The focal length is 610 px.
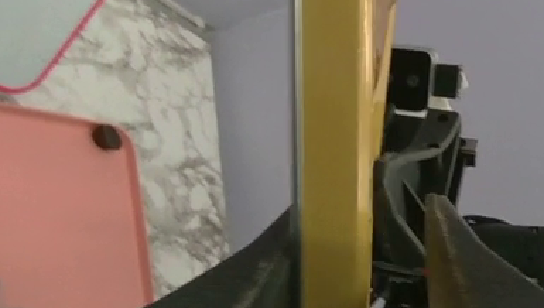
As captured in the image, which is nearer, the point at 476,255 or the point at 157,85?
the point at 476,255

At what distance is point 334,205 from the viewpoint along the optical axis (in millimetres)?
101

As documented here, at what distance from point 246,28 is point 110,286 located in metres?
0.53

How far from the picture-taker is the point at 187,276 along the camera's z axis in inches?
33.63

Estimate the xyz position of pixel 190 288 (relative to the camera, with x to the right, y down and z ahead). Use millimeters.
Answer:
(-11, 19, 93)

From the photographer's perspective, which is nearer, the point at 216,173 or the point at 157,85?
the point at 157,85

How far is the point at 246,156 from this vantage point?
3.365ft

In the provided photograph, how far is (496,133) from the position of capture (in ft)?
2.82

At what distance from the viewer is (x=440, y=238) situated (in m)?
0.11

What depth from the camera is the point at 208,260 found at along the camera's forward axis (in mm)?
910

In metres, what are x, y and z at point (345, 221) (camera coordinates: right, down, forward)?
(0.012, 0.011, 0.101)

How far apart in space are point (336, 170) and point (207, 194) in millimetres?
853

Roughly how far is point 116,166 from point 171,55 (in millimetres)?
237

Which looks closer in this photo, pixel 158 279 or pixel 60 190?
pixel 60 190

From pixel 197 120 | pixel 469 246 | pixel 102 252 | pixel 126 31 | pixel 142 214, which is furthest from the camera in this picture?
pixel 197 120

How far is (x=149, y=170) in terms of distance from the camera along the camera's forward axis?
2.732ft

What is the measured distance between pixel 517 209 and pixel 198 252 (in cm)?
45.1

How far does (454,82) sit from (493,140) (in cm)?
50.4

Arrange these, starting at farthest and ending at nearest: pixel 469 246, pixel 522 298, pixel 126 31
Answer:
pixel 126 31 → pixel 469 246 → pixel 522 298

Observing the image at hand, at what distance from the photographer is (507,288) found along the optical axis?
83mm

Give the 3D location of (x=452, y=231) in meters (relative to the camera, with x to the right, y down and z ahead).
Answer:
(0.033, 0.014, 0.110)

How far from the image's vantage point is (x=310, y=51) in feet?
0.32

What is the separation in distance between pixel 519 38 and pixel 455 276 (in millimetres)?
875
